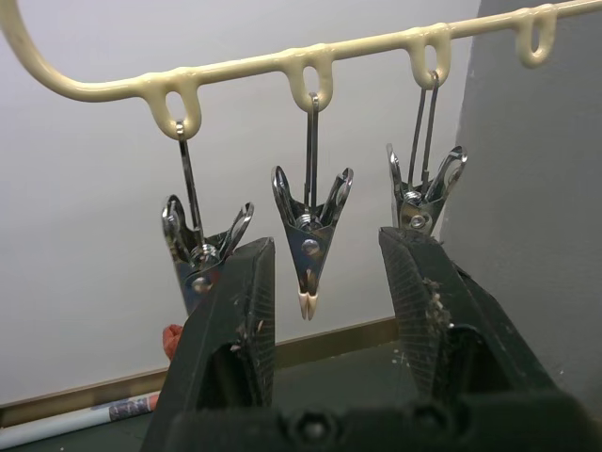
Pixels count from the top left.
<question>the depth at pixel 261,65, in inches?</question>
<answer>5.5 in or so.</answer>
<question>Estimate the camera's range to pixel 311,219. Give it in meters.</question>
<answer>Maybe 0.155 m.</answer>
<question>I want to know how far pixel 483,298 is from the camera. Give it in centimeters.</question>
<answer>Depth: 6.9 cm.</answer>
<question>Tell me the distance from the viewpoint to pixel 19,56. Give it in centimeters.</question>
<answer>11.1 cm from the camera.</answer>
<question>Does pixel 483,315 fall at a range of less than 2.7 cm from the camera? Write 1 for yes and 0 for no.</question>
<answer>0</answer>
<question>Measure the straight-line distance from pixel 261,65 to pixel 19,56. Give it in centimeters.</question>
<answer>It's about 7.7 cm.</answer>
